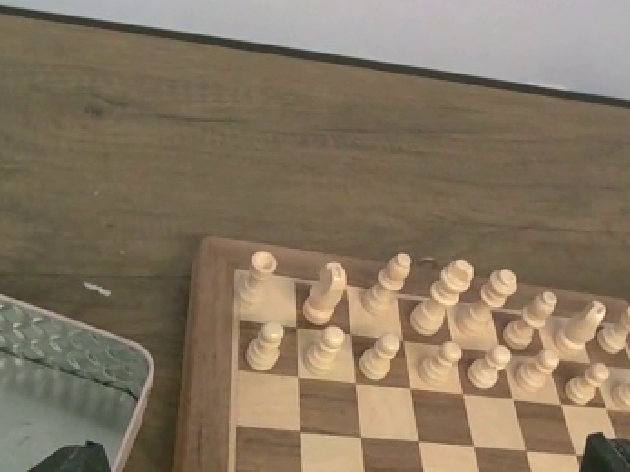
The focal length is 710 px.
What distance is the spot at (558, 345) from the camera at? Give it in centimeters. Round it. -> 42cm.
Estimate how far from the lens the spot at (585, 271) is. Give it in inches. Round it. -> 20in.
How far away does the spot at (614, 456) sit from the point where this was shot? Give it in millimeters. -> 83mm.
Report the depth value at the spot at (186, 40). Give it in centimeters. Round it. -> 58cm.
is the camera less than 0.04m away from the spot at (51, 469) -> No.
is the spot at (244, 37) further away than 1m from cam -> No.
